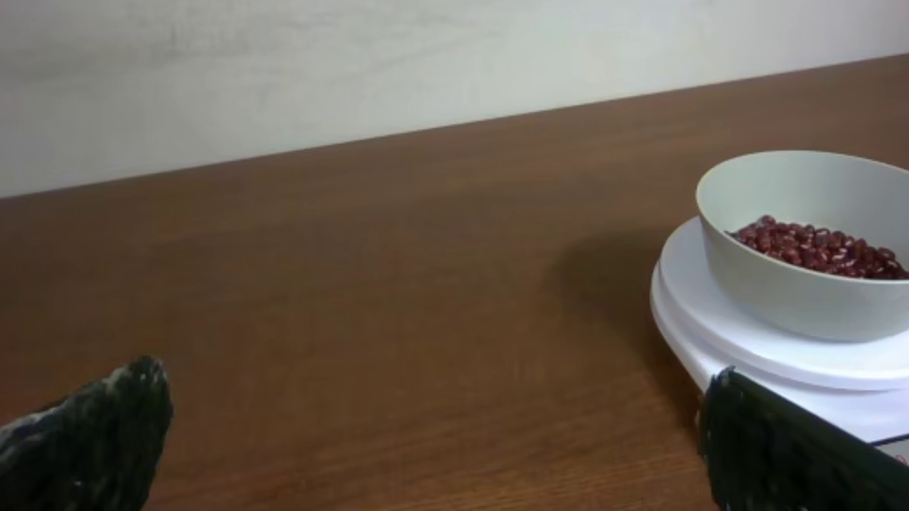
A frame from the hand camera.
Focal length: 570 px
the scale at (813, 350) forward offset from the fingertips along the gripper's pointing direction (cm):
13.1
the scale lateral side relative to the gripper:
right
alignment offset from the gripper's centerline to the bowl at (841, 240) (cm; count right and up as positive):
(20.9, -7.9)
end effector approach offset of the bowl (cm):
18.7
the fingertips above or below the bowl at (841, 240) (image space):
below
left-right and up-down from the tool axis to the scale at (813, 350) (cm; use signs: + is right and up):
(16.9, -10.5)
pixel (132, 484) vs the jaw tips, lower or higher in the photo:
lower
